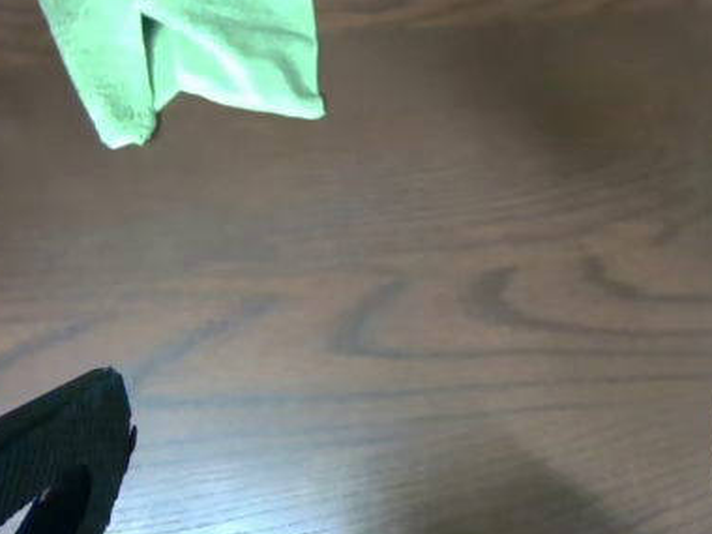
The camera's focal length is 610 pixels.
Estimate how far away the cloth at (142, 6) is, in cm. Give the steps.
Real span ≈ 18.0 cm
Endpoints: (42, 8), (312, 3)
Span in pixels = √((312 − 42)² + (8 − 3)²) = 270 px
Depth = focal length × real span / span in pixels = 610 × 18.0 / 270 = 40.7 cm
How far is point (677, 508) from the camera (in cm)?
38.0
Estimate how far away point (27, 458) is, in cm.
7.2
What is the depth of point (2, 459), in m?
0.07
